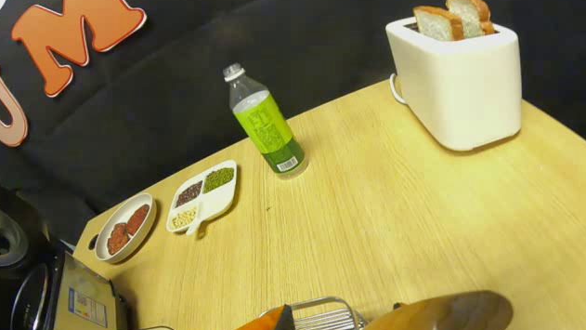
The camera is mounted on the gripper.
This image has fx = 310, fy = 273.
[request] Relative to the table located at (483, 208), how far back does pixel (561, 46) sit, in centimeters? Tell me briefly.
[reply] Depth difference is 18.1 cm.
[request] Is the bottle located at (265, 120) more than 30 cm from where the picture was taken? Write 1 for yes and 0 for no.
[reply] 1
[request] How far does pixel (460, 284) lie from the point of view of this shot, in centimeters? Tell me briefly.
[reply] It's about 21.0 cm away.
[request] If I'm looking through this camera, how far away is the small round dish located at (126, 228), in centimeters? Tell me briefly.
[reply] 59.2 cm from the camera.
